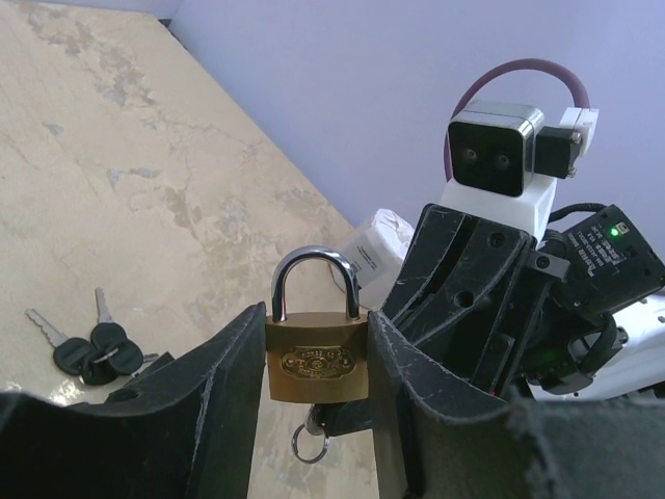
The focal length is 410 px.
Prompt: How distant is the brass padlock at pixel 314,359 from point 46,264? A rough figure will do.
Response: ~12 inches

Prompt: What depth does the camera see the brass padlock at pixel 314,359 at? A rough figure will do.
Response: Close to 6 inches.

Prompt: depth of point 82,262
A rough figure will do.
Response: 14 inches, roughly.

